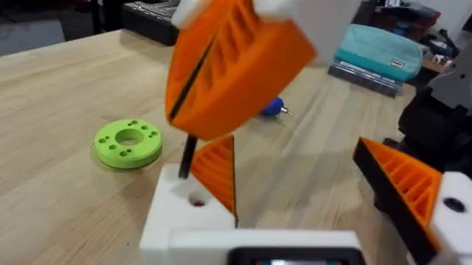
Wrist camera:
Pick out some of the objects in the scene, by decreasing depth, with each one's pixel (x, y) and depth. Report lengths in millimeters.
1. teal pencil case: [388, 54], 699 mm
2. black case: [150, 20], 674 mm
3. blue screwdriver: [276, 107], 498 mm
4. green round disc: [121, 143], 387 mm

